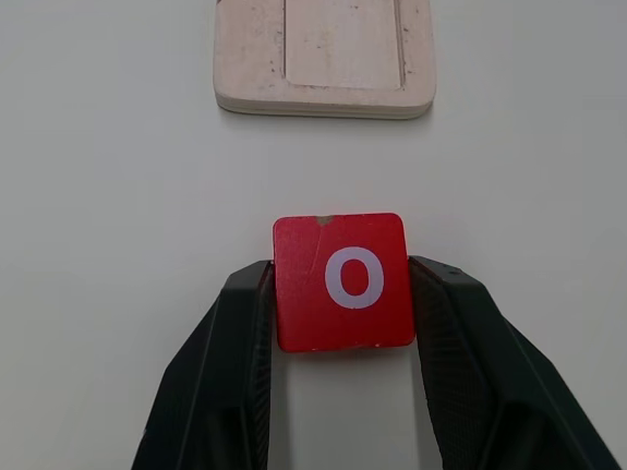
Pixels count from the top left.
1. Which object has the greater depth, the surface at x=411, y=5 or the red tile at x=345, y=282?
the surface at x=411, y=5
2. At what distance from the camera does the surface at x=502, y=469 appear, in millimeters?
64 millimeters
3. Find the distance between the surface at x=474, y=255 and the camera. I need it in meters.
0.113 meters
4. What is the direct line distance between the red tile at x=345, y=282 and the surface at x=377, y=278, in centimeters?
0.7 centimeters
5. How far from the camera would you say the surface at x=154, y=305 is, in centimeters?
10.2 centimeters
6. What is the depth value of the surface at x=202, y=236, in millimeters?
108 millimeters
